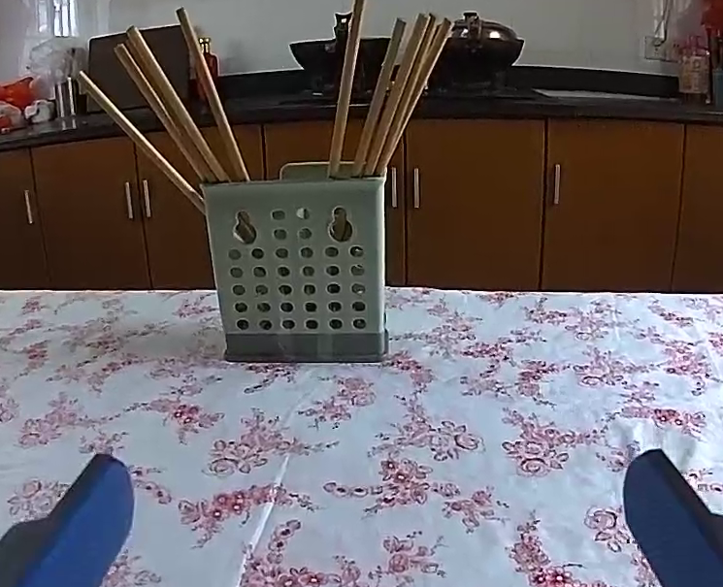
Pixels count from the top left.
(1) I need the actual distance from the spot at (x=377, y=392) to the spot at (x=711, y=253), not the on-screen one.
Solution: 59.6 inches
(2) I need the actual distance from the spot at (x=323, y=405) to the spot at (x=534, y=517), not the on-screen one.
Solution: 6.3 inches
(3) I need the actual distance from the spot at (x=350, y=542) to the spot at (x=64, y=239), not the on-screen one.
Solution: 65.7 inches
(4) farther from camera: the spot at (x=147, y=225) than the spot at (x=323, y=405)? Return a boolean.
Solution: true
